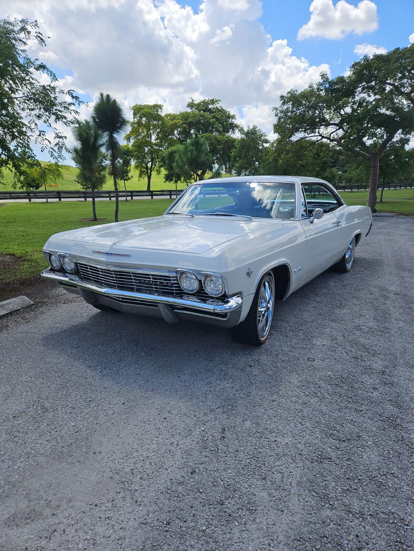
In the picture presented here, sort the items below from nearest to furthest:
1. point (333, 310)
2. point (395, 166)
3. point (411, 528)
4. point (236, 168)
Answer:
point (411, 528) → point (333, 310) → point (395, 166) → point (236, 168)

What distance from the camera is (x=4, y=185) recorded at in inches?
278

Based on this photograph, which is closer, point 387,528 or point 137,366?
point 387,528

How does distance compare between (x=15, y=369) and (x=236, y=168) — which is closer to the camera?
(x=15, y=369)

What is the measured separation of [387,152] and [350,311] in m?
20.6

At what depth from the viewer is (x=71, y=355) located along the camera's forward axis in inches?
129

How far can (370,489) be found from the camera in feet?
5.95

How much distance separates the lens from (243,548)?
5.00 ft

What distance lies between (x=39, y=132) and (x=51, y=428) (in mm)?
4927

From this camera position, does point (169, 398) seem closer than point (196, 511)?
No

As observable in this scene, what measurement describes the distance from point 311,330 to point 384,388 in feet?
3.73

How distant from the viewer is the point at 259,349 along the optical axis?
3307 millimetres

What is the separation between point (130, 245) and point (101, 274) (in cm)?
40

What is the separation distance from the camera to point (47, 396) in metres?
2.63

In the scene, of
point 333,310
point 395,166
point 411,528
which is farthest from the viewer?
point 395,166

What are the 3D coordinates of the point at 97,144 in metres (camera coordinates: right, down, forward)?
(-4.84, -5.78, 15.82)

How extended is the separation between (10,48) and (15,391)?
4.65 meters

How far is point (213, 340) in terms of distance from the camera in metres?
3.47

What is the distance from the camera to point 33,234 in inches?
433

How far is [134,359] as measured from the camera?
3.15 m

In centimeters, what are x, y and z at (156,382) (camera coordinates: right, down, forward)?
(-39, 83, 279)

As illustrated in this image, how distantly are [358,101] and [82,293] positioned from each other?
17.5m

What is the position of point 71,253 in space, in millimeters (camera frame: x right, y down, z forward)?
(-1264, -201, 3352)
